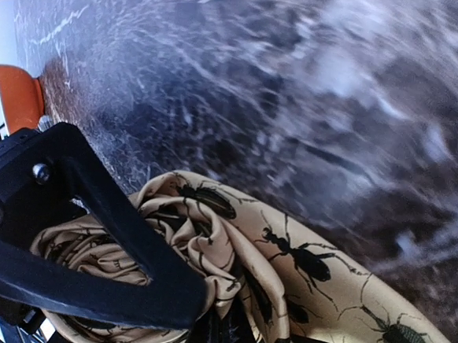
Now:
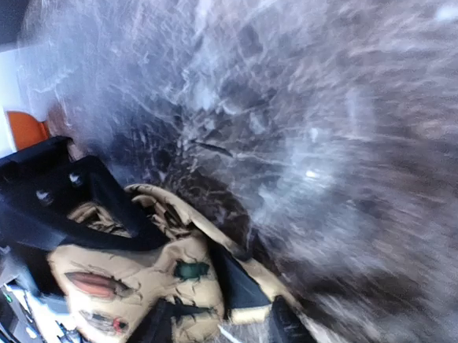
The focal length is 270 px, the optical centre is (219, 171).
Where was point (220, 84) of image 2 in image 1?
[385, 60]
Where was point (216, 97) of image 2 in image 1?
[367, 80]
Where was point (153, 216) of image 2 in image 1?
moved
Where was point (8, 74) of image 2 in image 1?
[5, 24]
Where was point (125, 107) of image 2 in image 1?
[161, 66]
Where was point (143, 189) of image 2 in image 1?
moved
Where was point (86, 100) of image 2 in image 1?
[95, 52]
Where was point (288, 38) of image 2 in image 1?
out of view
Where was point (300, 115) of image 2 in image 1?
out of view
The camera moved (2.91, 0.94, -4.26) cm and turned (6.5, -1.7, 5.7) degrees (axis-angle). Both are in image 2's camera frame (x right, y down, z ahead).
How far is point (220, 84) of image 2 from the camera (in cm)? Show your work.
Match in image 1: (385, 60)
Lens distortion: too large to triangulate
Depth ≈ 8.4 cm
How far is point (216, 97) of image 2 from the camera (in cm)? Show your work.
Match in image 1: (367, 80)
Lens distortion: too large to triangulate
Depth ≈ 8.8 cm
